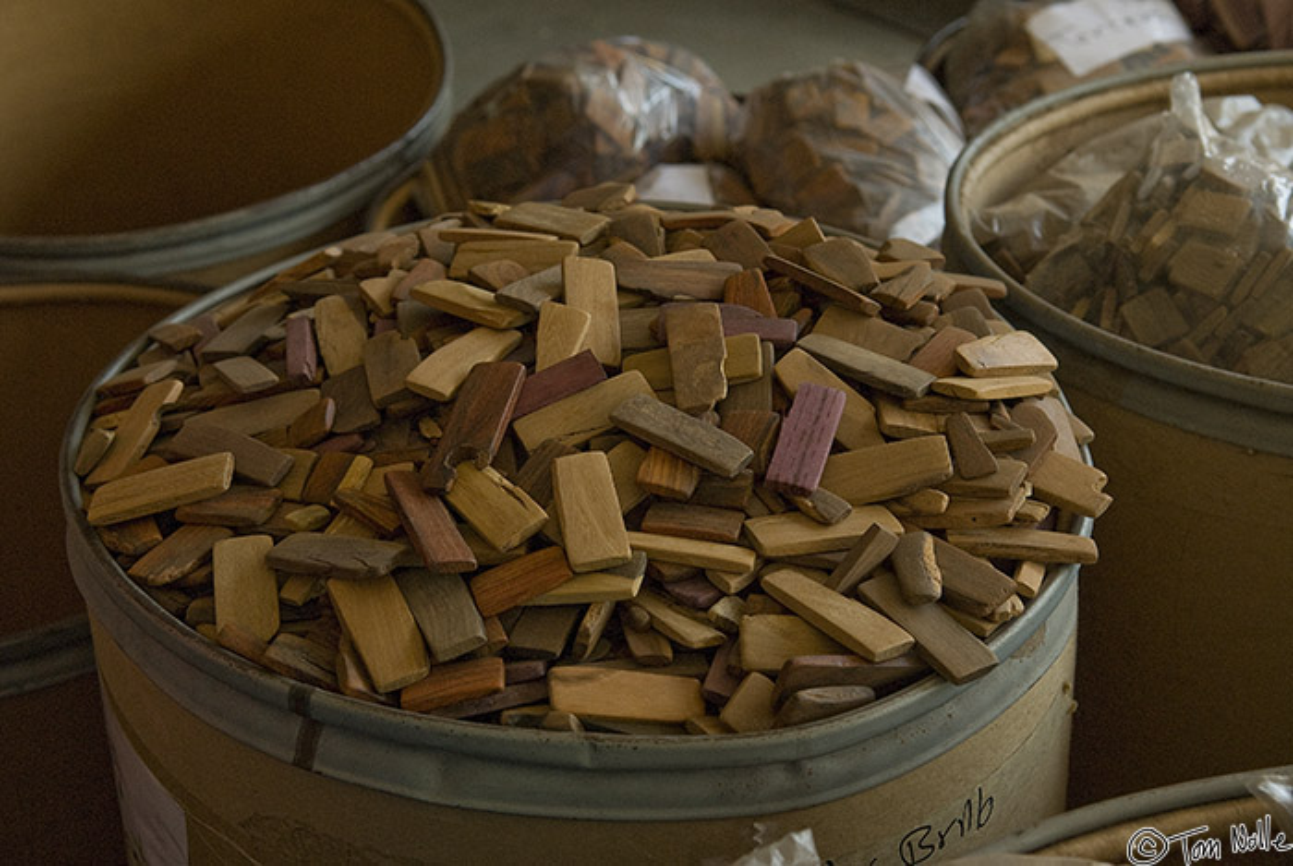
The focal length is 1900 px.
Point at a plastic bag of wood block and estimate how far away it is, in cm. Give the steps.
Position in the image: (580, 122)
Endpoints: (433, 163), (721, 85)
Size in the image = sqrt((721 - 433)^2 + (163 - 85)^2) = 298 px
Physical size: about 22.6 cm
Distance from the camera = focal length * physical size / size in the image = 1900 * 22.6 / 298 = 144.1 cm
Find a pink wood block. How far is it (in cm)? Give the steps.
Position in the image: (806, 440)
Endpoints: (785, 492), (826, 386)
Size in the image = sqrt((826 - 785)^2 + (492 - 386)^2) = 114 px
Physical size: about 5.2 cm
Distance from the camera = focal length * physical size / size in the image = 1900 * 5.2 / 114 = 86.7 cm
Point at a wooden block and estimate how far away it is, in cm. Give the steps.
Position in the image: (813, 532)
Endpoints: (750, 540), (898, 523)
Size in the image = sqrt((898 - 750)^2 + (540 - 523)^2) = 149 px
Physical size: about 6.6 cm
Distance from the camera = focal length * physical size / size in the image = 1900 * 6.6 / 149 = 84.2 cm
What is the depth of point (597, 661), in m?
0.817
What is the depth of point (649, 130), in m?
1.479
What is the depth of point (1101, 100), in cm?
129.1
